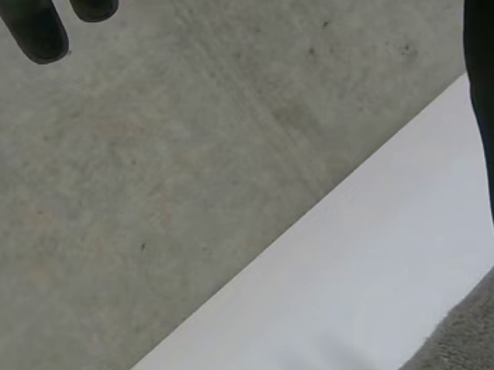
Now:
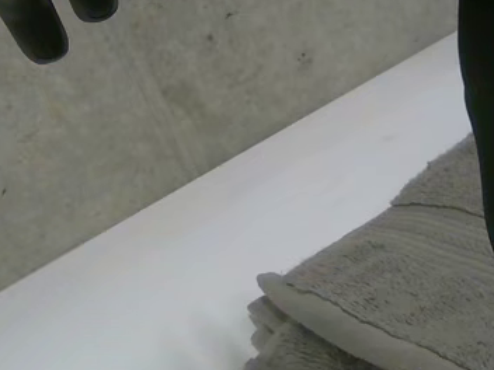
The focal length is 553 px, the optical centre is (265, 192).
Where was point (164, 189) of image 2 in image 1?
[294, 214]
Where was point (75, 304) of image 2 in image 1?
[242, 350]
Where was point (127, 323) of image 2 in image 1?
[308, 363]
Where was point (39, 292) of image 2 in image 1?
[199, 341]
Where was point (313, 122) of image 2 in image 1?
[433, 115]
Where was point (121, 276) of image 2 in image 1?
[282, 314]
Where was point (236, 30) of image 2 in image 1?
[336, 37]
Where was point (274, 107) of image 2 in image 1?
[387, 108]
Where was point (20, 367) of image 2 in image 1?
out of view
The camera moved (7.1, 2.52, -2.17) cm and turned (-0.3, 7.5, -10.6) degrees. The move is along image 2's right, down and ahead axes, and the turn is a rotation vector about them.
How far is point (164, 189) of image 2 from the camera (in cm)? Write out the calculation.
Same point in image 1: (294, 214)
Lens distortion: small
Without the rotation = (294, 214) rotated by (0.3, -7.5, 10.6) degrees = (218, 209)
Parallax in x = 218 − 164 = 54 px
Pixels from centre = 218 − 265 = -47 px
Depth = (focal length × move right − pixels from centre × move ahead) ÷ parallax = (553 × 7.1 − (-47) × (-2.17)) ÷ 54 = (3926.3 − 101.99) ÷ 54 = 3824.31 ÷ 54 = 70.8 cm
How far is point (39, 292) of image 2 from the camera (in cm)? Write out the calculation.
Same point in image 1: (199, 341)
Lens distortion: small
Without the rotation = (199, 341) rotated by (0.3, -7.5, 10.6) degrees = (97, 320)
Parallax in x = 97 − 39 = 58 px
Pixels from centre = 97 − 265 = -168 px
Depth = (focal length × move right − pixels from centre × move ahead) ÷ parallax = (553 × 7.1 − (-168) × (-2.17)) ÷ 58 = (3926.3 − 364.56) ÷ 58 = 3561.74 ÷ 58 = 61.4 cm
